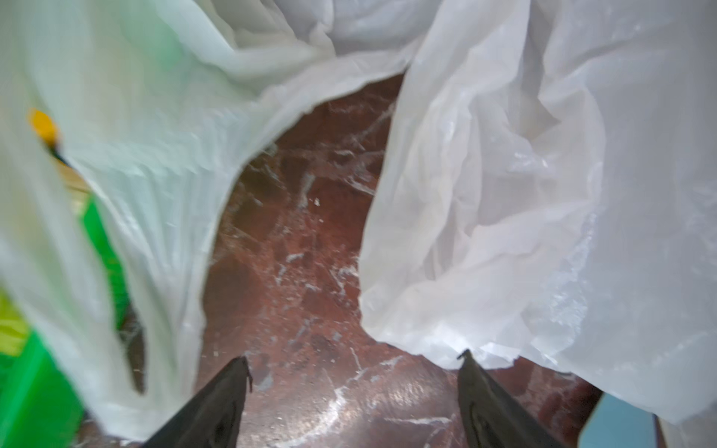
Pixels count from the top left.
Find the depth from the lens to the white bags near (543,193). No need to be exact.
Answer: 15 centimetres
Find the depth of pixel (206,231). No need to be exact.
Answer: 12 centimetres
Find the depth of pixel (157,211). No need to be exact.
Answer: 11 centimetres
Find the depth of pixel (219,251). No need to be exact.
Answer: 22 centimetres
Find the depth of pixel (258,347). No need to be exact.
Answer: 22 centimetres
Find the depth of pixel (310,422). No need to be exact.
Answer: 22 centimetres
